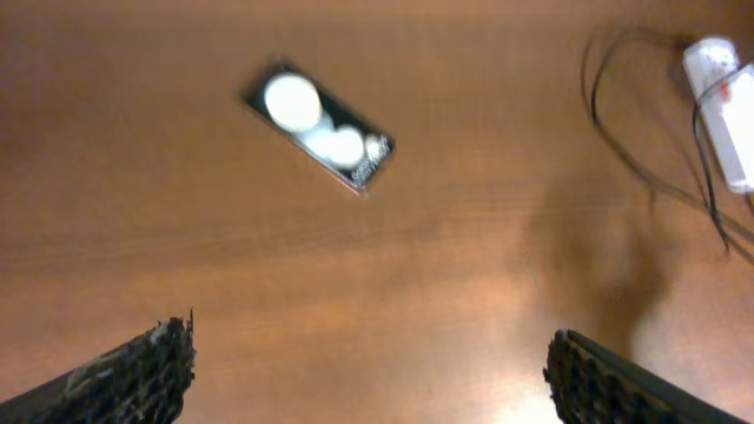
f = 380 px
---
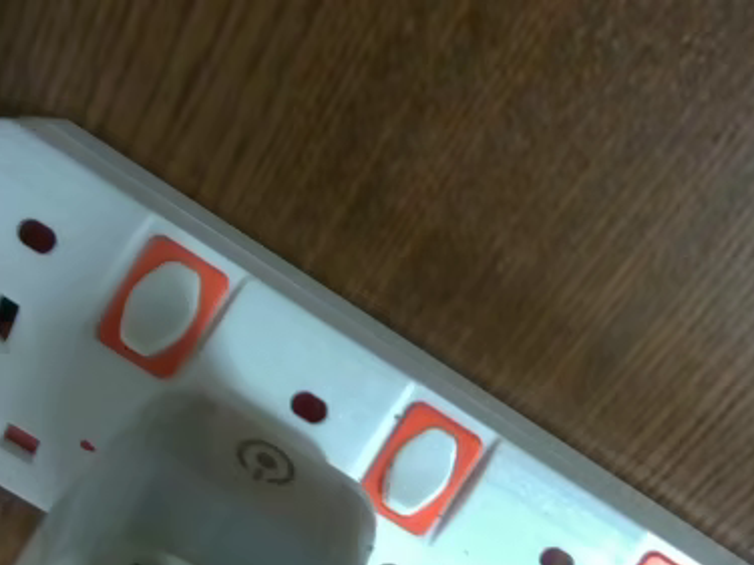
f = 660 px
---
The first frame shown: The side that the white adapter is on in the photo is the right.
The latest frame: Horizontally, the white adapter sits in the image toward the left.
